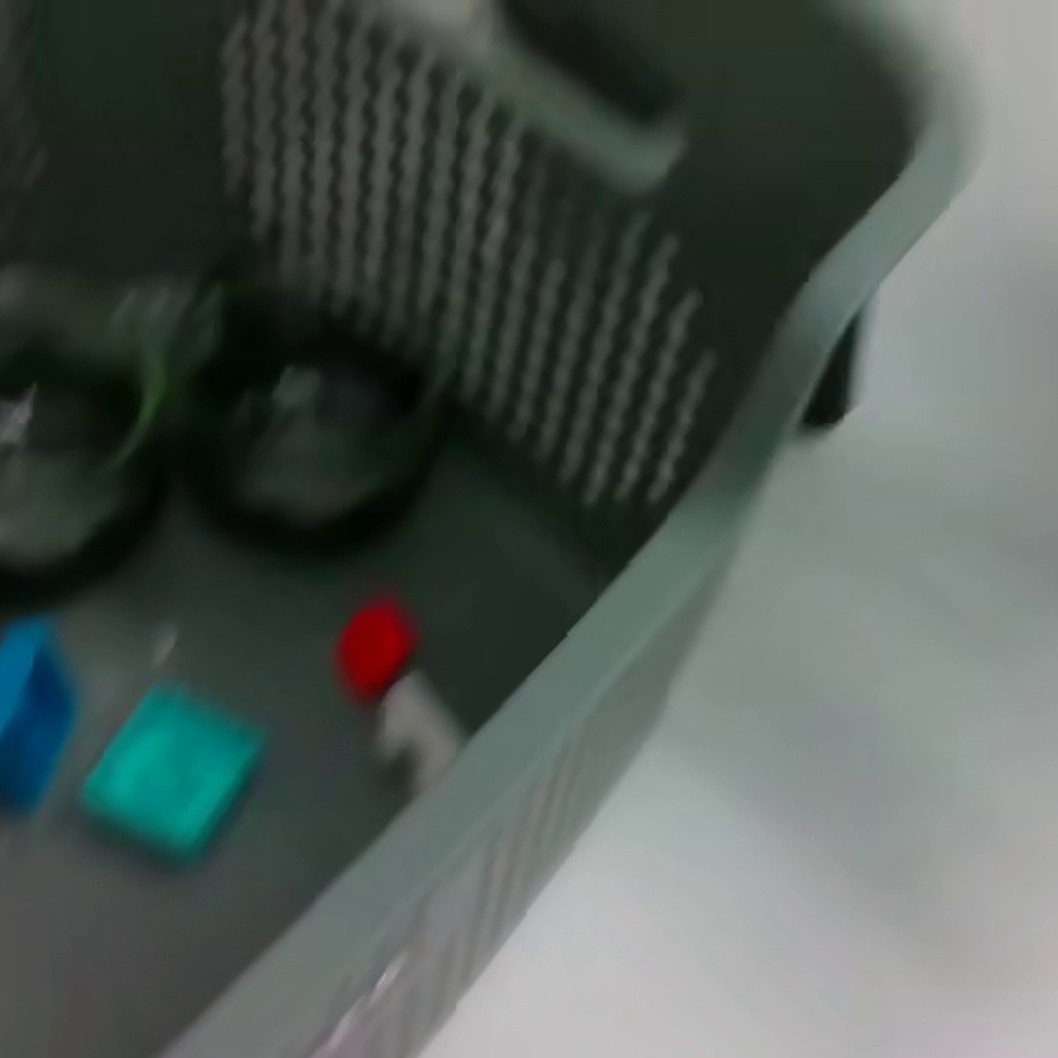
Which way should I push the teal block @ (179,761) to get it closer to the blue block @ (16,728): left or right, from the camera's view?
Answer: Left
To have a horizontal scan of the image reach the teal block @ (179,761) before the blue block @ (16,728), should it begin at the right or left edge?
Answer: Right
